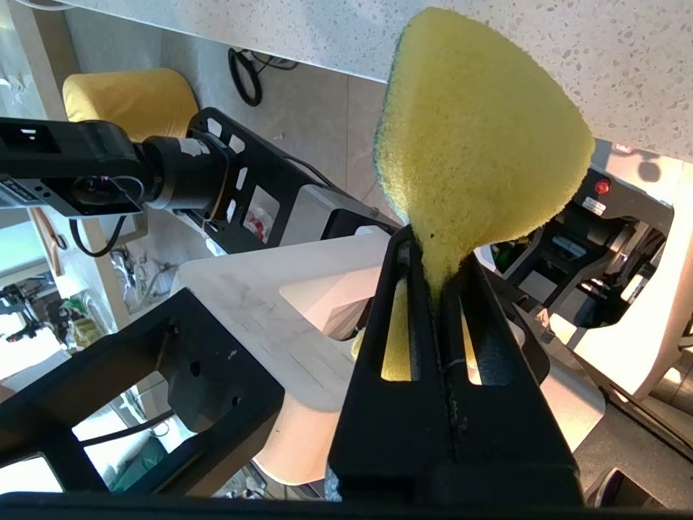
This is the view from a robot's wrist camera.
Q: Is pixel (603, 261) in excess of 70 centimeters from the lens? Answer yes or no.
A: Yes
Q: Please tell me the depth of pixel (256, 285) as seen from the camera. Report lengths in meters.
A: Around 0.309 meters
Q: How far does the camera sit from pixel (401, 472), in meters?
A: Around 0.073 meters
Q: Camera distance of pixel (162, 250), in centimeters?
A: Around 350.1 centimeters
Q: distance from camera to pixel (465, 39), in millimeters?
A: Around 108 millimeters
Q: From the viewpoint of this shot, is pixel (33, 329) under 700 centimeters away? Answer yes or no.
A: Yes
